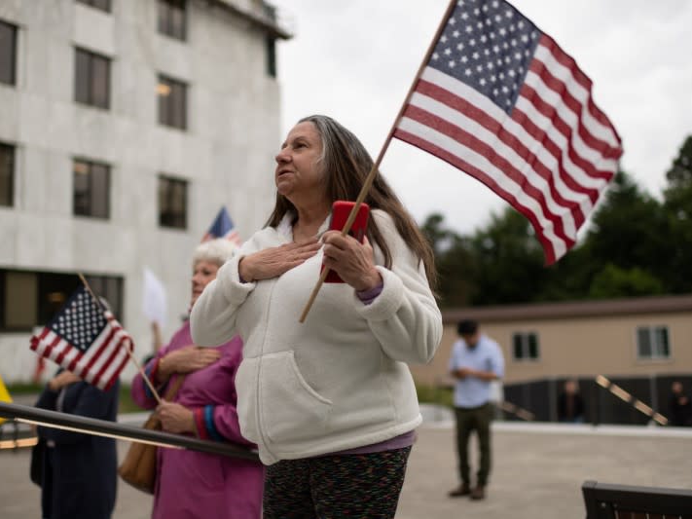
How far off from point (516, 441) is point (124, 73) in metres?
15.3

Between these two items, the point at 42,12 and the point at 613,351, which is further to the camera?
the point at 613,351

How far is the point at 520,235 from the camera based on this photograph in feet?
183

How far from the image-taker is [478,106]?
2269 mm

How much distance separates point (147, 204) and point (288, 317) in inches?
809

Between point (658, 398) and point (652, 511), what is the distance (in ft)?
59.5

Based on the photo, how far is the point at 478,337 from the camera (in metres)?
9.12

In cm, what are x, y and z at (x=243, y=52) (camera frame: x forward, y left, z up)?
(2465, 353, 717)

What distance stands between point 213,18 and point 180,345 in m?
21.9

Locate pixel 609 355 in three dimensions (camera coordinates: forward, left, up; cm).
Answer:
(2683, -989, -361)

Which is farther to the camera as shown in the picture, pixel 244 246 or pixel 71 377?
pixel 71 377

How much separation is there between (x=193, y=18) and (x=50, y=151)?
6.88 meters

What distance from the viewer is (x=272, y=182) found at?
24888 millimetres

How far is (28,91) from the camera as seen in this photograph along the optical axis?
17.8 meters

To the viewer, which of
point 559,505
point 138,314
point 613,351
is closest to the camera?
point 559,505

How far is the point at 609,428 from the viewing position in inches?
536

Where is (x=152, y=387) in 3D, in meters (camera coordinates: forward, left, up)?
(3.22, 0.87, -0.58)

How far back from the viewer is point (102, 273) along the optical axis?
20.4 meters

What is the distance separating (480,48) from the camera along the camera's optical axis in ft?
7.28

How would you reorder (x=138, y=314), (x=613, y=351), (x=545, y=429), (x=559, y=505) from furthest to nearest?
1. (x=613, y=351)
2. (x=138, y=314)
3. (x=545, y=429)
4. (x=559, y=505)

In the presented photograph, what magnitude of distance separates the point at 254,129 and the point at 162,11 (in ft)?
16.0

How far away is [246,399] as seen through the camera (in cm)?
209
